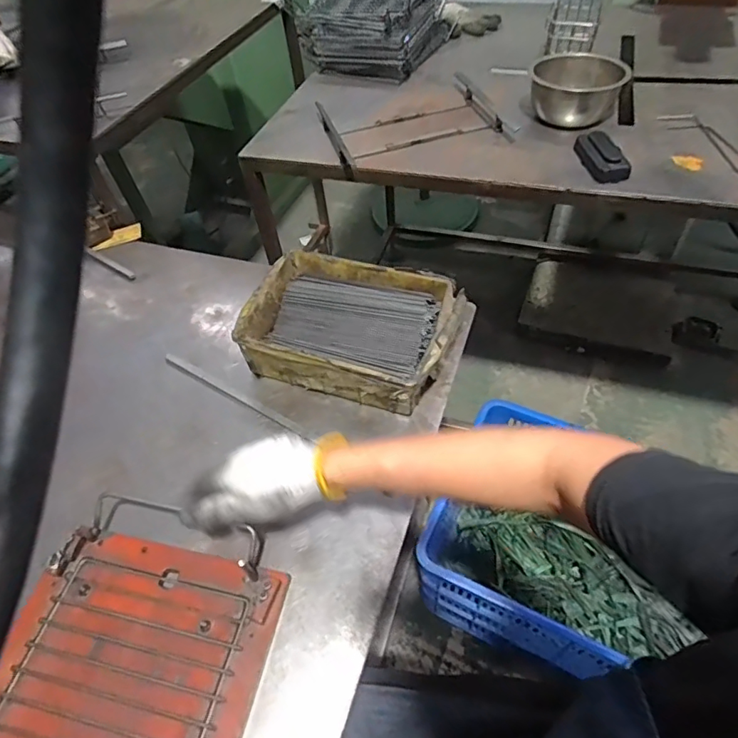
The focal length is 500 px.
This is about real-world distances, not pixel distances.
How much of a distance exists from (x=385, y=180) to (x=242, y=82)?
125.3 cm

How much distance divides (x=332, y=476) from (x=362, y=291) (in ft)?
1.03

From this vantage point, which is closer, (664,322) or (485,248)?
(664,322)

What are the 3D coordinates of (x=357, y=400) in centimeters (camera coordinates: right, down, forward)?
(-1.4, 3.9, 61.8)

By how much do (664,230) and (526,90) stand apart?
2.920 ft

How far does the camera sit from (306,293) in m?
0.69

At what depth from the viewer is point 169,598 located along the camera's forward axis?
48.4 centimetres

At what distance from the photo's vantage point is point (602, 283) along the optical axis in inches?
62.64

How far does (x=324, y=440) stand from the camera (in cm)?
46.1

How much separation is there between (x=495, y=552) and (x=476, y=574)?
6.4cm

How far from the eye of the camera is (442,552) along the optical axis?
1155 mm

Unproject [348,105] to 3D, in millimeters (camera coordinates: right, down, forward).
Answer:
(-37, -483, 923)

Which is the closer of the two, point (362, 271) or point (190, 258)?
point (362, 271)

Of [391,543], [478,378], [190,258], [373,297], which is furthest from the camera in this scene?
[478,378]

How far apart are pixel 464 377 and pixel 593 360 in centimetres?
38.7

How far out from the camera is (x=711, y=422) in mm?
1334

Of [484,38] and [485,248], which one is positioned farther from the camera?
[485,248]

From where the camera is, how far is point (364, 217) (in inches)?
80.25

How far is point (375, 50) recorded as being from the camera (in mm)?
933

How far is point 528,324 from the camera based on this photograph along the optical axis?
1.55m

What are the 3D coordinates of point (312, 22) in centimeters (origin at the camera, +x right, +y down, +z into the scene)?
(-10.4, -63.8, 92.6)

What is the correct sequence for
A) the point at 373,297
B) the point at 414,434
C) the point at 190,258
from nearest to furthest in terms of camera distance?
the point at 414,434, the point at 373,297, the point at 190,258

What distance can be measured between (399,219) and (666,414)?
116.3 centimetres
